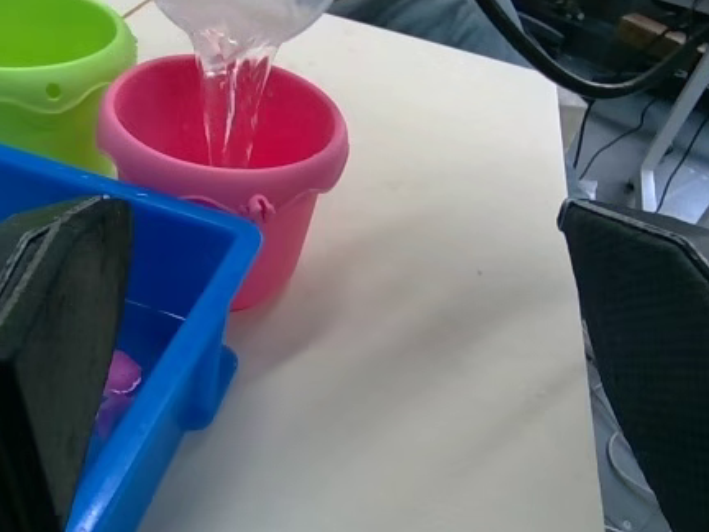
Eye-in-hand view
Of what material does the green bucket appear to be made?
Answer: Plastic
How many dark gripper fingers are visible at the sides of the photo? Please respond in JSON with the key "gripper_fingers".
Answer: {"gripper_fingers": 2}
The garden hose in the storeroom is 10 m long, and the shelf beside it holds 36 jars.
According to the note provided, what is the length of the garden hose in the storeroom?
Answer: 10 m
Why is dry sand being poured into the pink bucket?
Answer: It is not sand but a clear liquid that is being poured into the pink bucket.
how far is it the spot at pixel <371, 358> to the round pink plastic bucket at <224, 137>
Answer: I get 130 mm.
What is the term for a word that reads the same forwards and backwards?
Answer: Such a word is called a palindrome.
